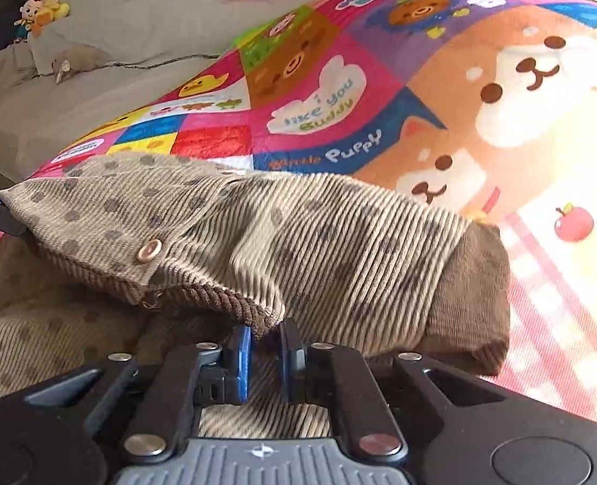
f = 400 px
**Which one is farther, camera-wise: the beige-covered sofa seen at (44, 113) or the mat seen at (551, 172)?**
The beige-covered sofa.

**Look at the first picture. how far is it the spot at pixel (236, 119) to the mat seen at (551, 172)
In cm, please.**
Roughly 41.1 cm.

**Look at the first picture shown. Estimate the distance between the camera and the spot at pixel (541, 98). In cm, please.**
Roughly 27.0 cm.

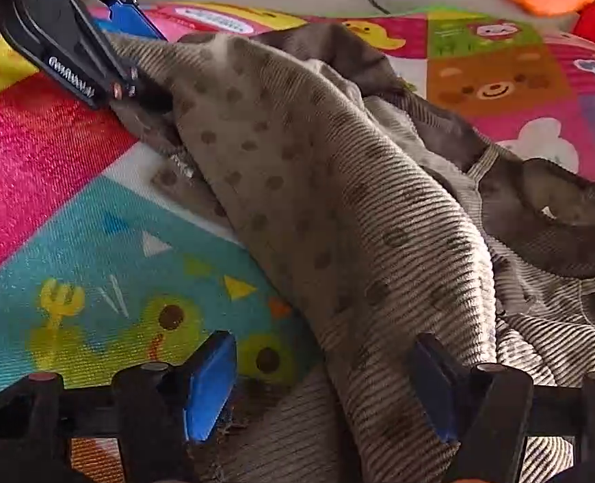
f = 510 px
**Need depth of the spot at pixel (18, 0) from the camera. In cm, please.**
Roughly 19.2 cm.

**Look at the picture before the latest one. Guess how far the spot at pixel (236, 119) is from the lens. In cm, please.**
Roughly 53.2 cm.

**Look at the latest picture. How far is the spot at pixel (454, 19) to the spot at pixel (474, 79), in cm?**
Roughly 27.7 cm.

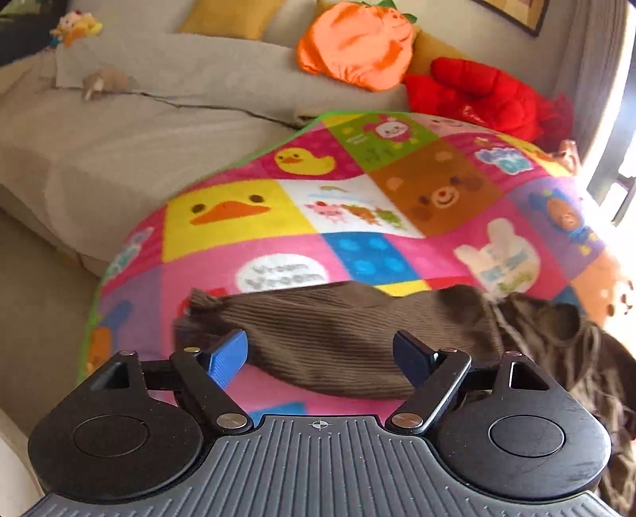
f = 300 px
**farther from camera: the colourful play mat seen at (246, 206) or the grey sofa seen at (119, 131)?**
The grey sofa.

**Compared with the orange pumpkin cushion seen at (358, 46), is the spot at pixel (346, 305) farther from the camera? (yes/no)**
No.

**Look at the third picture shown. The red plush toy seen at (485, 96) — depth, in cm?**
Roughly 69.3 cm.

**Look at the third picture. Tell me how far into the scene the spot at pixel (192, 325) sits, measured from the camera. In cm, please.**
Roughly 23.2 cm.

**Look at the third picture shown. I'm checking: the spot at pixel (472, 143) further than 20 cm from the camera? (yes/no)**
Yes.

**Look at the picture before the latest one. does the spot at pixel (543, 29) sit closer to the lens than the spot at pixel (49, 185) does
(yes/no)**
No.

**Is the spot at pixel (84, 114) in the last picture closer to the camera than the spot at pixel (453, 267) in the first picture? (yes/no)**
No.

